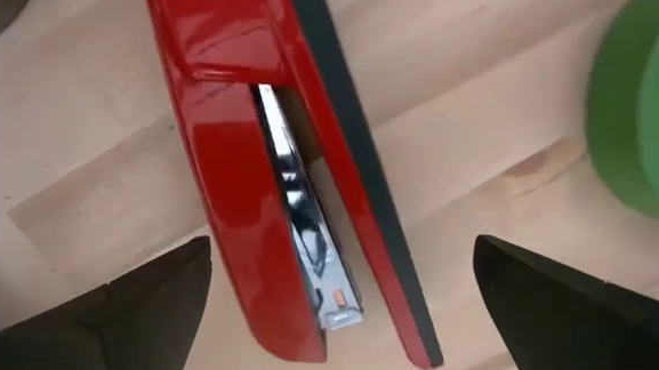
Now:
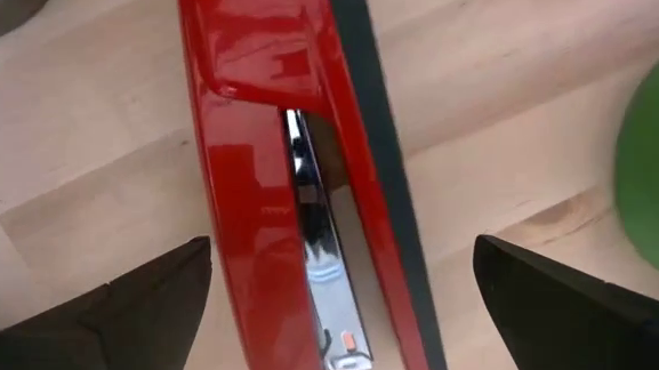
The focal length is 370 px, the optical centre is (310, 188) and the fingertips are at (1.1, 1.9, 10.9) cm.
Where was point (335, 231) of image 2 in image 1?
[317, 203]
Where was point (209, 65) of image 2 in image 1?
[180, 51]
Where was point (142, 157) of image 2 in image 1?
[133, 144]
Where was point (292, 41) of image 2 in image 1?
[253, 21]
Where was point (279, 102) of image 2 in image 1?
[248, 79]
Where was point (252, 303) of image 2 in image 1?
[252, 282]
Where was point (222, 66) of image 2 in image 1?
[192, 51]
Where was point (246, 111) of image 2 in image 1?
[219, 91]
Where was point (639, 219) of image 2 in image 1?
[614, 168]
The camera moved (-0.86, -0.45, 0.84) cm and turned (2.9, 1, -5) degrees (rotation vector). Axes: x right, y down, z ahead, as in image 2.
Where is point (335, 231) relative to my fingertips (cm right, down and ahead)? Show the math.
Same point in image 1: (317, 203)
Lens distortion: small
With the camera's turn undone = (317, 203) rotated by (-2.9, -1, 5) degrees = (308, 222)
Disparity in x = 308 - 335 = -27 px
Pixels from centre = 308 - 310 = -2 px
Depth = (focal length · move right - pixels from centre · move ahead) / disparity = (370 · (-0.86) - (-2) · 0.84) / (-27) = (-318.2 - (-1.68)) / (-27) = -316.52 / (-27) = 11.7 cm
Right of the camera = (x - centre x) · depth / focal length = (335 - 310) · 11.7 / 370 = 0.8 cm
Down from the camera = (y - centre y) · depth / focal length = (231 - 188) · 11.7 / 370 = 1.4 cm
From the fingertips = (right, down, depth) - fingertips = (0.8, 1.4, 11.7) - (1.1, 1.9, 10.9) = (-0.3, -0.5, 0.8) cm
Between the fingers? maybe
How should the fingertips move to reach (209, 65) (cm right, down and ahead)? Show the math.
Same point in image 1: (180, 51)
Lens distortion: small
With the camera's turn undone = (180, 51) rotated by (-2.9, -1, 5) degrees = (187, 60)
Disparity in x = 187 - 209 = -22 px
Pixels from centre = 187 - 310 = -123 px
Depth = (focal length · move right - pixels from centre · move ahead) / disparity = (370 · (-0.86) - (-123) · 0.84) / (-22) = (-318.2 - (-103.32)) / (-22) = -214.88 / (-22) = 9.8 cm
Right of the camera = (x - centre x) · depth / focal length = (209 - 310) · 9.8 / 370 = -2.7 cm
Down from the camera = (y - centre y) · depth / focal length = (65 - 188) · 9.8 / 370 = -3.3 cm
From the fingertips = (right, down, depth) - fingertips = (-2.7, -3.3, 9.8) - (1.1, 1.9, 10.9) = (-3.8, -5.2, -1.1) cm
Between the fingers? no
